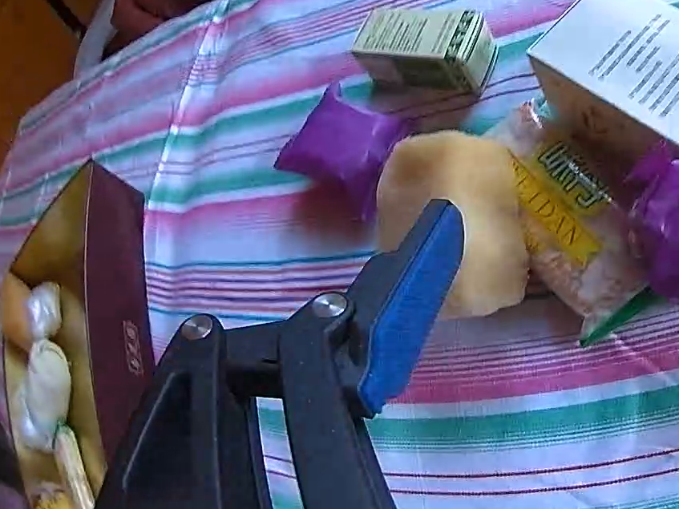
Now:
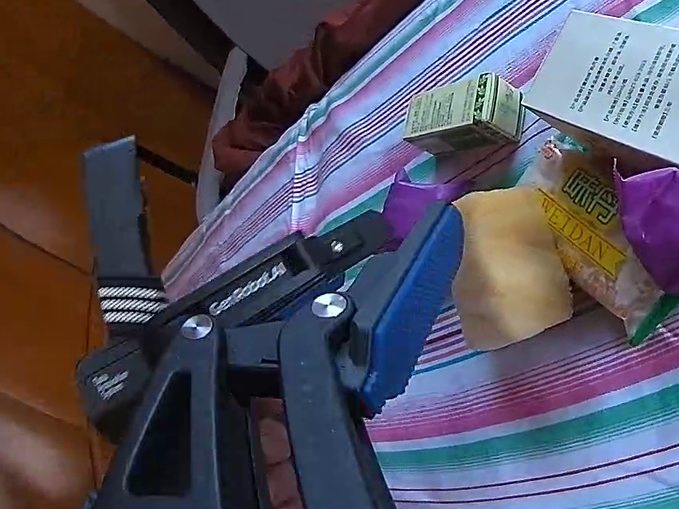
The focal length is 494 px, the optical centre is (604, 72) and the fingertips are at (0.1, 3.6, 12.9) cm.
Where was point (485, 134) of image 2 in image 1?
[450, 74]
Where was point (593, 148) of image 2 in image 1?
[583, 124]
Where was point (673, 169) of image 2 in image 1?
out of view
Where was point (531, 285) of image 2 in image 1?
[497, 256]
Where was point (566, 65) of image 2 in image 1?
[591, 28]
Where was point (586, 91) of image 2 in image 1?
[611, 61]
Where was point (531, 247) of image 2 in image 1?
[500, 213]
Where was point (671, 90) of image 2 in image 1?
out of view
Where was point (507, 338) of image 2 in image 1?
[460, 310]
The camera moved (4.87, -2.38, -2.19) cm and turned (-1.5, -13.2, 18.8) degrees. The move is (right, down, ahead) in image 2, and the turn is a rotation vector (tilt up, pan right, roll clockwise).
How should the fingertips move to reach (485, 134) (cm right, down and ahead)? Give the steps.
In image 1: (450, 74)
Lens distortion: small
Without the rotation = (450, 74) rotated by (1.5, 13.2, -18.8) degrees = (573, 91)
Shift in x = 573 - 485 = 88 px
Pixels from centre = 573 - 604 = -31 px
Depth = (focal length * move right - pixels from centre * move ahead) / shift = (494 * 4.87 - (-31) * (-2.19)) / 88 = (2405.78 - 67.89) / 88 = 2337.89 / 88 = 26.6 cm
Right of the camera: about -6.6 cm
Down from the camera: about 3.4 cm
From the fingertips = (right, down, depth) - fingertips = (-6.6, 3.4, 26.6) - (0.1, 3.6, 12.9) = (-6.7, -0.2, 13.7) cm
Between the fingers? no
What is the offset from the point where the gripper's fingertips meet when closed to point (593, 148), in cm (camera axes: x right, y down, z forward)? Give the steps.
In image 1: (583, 124)
Lens distortion: small
Without the rotation = (583, 124) rotated by (1.5, 13.2, -18.8) degrees = (712, 97)
Shift in x = 712 - 593 = 119 px
Pixels from centre = 712 - 604 = 108 px
Depth = (focal length * move right - pixels from centre * move ahead) / shift = (494 * 4.87 - 108 * (-2.19)) / 119 = (2405.78 - (-236.52)) / 119 = 2642.3 / 119 = 22.2 cm
Right of the camera = (x - centre x) * depth / focal length = (593 - 604) * 22.2 / 494 = -0.5 cm
Down from the camera = (y - centre y) * depth / focal length = (148 - 72) * 22.2 / 494 = 3.4 cm
From the fingertips = (right, down, depth) - fingertips = (-0.5, 3.4, 22.2) - (0.1, 3.6, 12.9) = (-0.6, -0.2, 9.3) cm
Between the fingers? no
